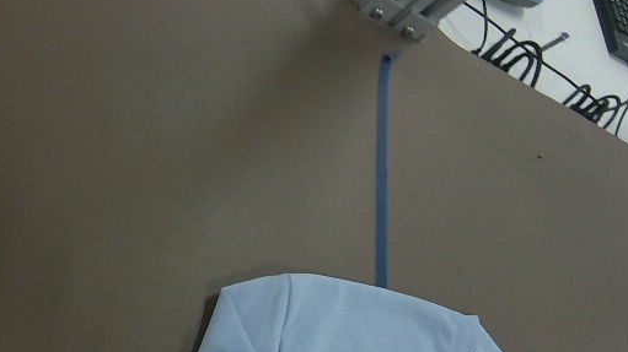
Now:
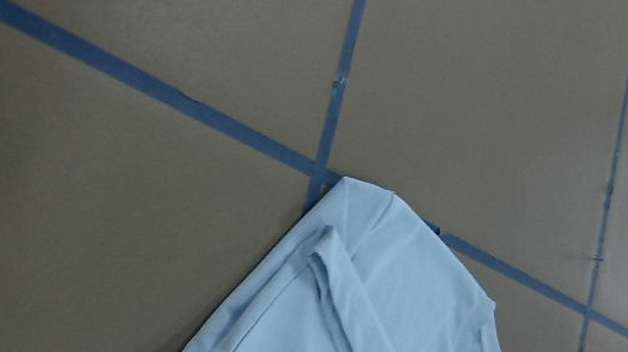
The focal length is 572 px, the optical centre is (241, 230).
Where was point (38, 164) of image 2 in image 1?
out of view
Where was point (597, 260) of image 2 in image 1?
out of view
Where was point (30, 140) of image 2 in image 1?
out of view
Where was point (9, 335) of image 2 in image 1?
out of view
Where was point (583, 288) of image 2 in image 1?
out of view
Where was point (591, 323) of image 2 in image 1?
out of view
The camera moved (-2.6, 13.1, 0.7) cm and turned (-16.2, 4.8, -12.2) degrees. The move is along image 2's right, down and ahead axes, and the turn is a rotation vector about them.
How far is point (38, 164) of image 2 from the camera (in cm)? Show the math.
In image 1: out of view, so can't triangulate
Depth ≈ 24.5 cm
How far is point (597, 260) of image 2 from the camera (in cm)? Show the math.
In image 1: out of view, so can't triangulate
Depth ≈ 57.9 cm
